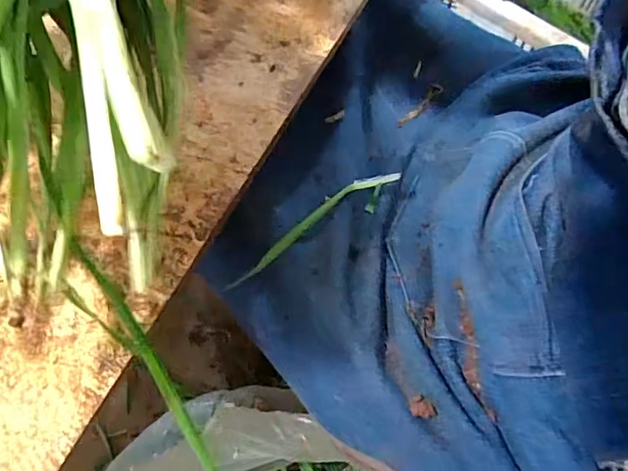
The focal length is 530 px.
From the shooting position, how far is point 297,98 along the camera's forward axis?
0.390 m

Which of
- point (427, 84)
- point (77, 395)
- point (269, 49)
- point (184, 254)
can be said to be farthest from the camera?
point (427, 84)

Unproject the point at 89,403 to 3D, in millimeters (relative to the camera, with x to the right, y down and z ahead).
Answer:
(-126, 94, 292)

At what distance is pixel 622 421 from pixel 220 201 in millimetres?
250

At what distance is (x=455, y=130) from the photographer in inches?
17.45

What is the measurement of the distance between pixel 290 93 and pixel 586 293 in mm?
242

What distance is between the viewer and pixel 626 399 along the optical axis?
0.220 meters

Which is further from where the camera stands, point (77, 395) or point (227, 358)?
point (227, 358)

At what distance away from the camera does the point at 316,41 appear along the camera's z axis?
41.4 cm

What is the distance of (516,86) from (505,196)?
137mm

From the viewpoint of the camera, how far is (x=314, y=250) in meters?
0.379

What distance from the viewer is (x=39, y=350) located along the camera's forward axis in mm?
305

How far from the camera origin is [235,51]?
40.6cm

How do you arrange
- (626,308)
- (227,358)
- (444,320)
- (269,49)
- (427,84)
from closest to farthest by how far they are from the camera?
(626,308) → (444,320) → (269,49) → (427,84) → (227,358)

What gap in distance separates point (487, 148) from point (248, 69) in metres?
0.185

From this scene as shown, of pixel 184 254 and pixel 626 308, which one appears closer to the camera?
pixel 626 308

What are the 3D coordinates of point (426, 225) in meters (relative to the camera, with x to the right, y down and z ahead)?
(0.090, -0.008, 0.430)

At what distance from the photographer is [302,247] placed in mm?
379

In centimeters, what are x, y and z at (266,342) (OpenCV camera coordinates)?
(-3.9, 8.9, 43.6)

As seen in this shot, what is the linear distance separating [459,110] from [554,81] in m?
0.078

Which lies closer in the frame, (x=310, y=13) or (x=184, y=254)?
(x=184, y=254)

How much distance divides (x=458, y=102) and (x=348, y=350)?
24.5cm

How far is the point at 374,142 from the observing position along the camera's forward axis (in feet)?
1.605
